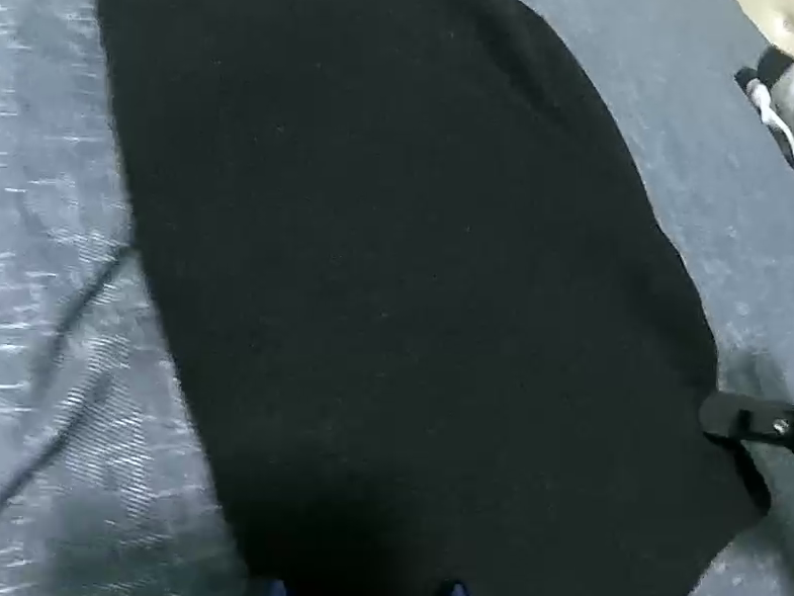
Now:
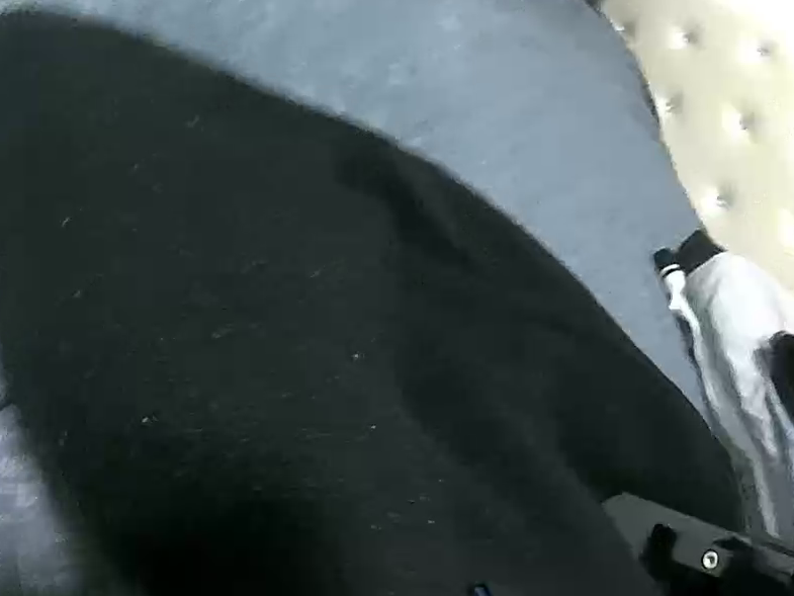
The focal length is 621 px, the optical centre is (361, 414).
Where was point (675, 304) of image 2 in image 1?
[765, 116]
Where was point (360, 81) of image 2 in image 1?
out of view
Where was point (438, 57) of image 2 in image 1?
out of view
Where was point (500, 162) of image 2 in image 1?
out of view
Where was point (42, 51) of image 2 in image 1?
out of view
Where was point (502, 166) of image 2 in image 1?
out of view
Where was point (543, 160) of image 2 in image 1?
out of view
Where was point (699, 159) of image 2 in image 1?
out of view
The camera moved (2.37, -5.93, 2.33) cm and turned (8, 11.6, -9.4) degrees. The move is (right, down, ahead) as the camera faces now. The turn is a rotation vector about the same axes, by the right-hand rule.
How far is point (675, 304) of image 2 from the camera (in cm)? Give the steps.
In image 1: (765, 116)
Lens distortion: too large to triangulate
Estimated depth ≈ 61.4 cm
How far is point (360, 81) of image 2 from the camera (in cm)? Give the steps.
In image 1: out of view, so can't triangulate
Estimated depth ≈ 36.6 cm
